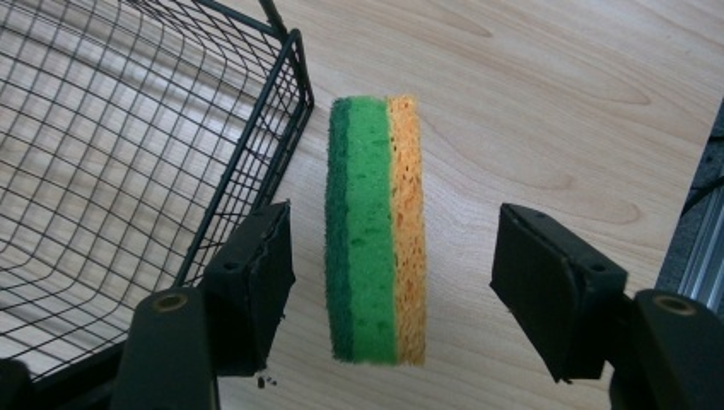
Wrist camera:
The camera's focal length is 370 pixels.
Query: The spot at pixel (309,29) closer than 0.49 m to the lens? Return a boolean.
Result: true
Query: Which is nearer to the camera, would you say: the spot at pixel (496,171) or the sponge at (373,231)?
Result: the sponge at (373,231)
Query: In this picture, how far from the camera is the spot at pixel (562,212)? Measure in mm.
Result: roughly 200 mm
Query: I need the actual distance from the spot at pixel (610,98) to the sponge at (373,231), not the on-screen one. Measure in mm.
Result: roughly 187 mm
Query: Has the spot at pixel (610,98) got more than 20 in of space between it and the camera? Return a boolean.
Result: false
